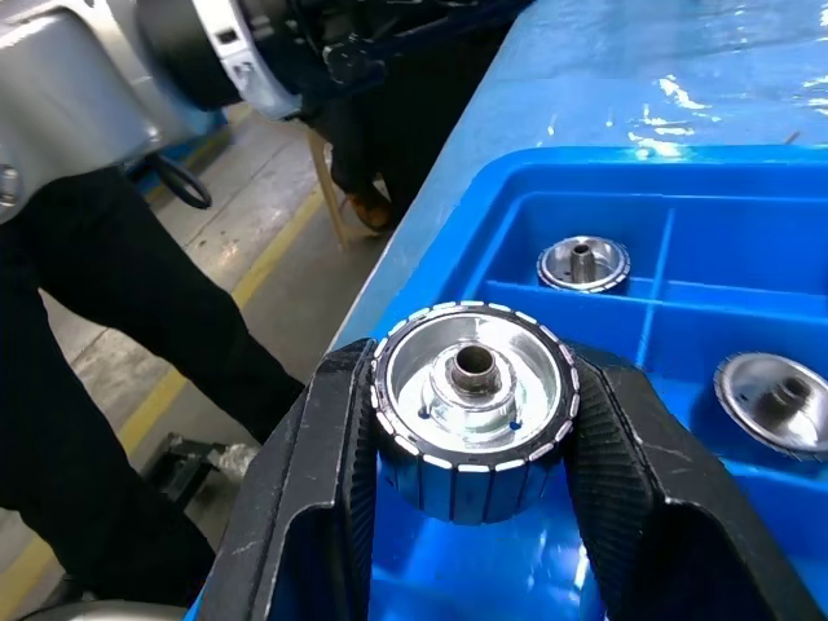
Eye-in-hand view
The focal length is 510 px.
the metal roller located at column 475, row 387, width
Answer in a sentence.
In reality, the metal roller located at column 475, row 387 is 3.1cm wide.
